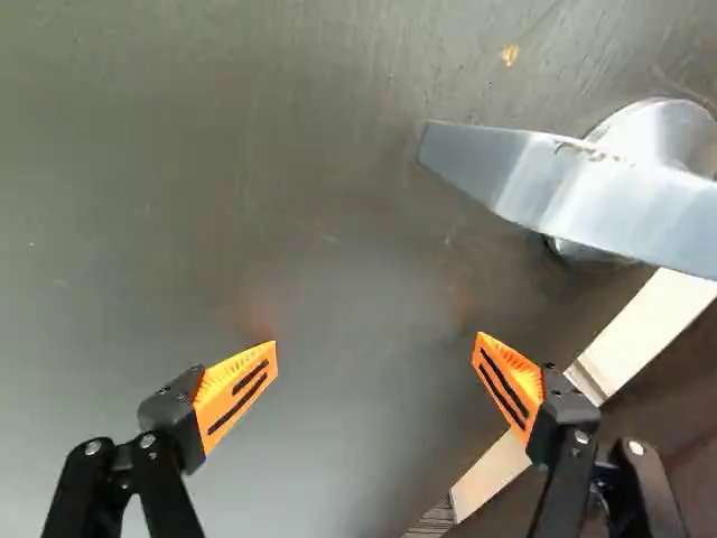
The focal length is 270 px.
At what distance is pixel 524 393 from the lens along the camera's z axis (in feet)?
0.405

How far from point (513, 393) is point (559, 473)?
4.6cm

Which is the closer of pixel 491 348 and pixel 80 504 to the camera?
pixel 80 504

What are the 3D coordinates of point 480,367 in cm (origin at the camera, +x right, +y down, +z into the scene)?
(7.3, 5.8, 17.5)

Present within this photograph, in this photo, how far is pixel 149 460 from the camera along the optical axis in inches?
3.61

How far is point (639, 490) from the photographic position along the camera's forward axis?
8.3 centimetres

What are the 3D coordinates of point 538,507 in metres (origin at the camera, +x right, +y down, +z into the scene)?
(0.054, 0.073, 0.083)

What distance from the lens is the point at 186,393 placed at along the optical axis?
0.117 metres

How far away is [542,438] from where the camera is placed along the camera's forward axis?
11.2 cm

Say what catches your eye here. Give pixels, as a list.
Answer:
- pale strip (650,324)
- silver lever handle (559,192)

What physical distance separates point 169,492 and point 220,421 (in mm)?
45

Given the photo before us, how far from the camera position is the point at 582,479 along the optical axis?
0.286 ft

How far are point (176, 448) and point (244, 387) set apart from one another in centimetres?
4.9

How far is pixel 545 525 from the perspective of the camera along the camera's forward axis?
7.6cm

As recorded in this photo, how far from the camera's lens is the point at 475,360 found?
0.174 m
